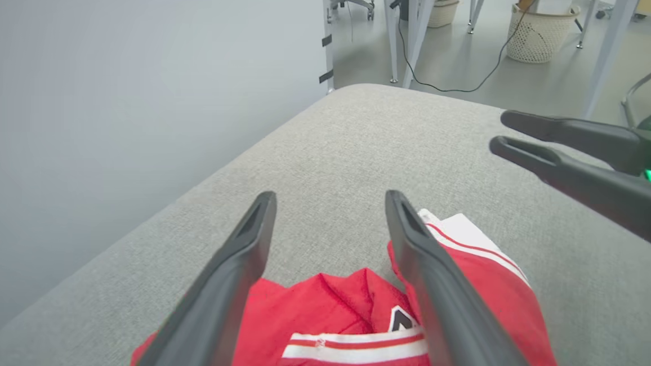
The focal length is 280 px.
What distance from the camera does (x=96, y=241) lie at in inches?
17.99

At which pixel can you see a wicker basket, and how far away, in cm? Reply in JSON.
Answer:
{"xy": [543, 24], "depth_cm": 177.2}

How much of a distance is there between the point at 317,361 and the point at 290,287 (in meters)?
0.064

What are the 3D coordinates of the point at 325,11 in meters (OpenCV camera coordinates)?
(-0.001, -0.438, 0.689)

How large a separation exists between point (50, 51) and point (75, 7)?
6.5 centimetres

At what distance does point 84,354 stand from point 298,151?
1.009 ft

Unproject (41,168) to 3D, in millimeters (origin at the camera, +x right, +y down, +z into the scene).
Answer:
(-401, -20, 362)

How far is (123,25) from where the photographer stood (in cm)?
37.5

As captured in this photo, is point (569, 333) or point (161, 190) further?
point (161, 190)

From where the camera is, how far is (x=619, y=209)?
11.8 centimetres

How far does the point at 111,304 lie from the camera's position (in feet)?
0.771

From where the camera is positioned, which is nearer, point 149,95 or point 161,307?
point 161,307

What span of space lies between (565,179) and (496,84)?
1.932 m

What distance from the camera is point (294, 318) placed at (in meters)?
0.188

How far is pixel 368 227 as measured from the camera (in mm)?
280

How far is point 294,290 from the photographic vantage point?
8.36 inches

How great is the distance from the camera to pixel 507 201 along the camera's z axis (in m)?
0.303

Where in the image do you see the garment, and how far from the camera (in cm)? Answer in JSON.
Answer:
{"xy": [348, 309], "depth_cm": 20.3}

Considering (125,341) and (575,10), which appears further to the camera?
(575,10)
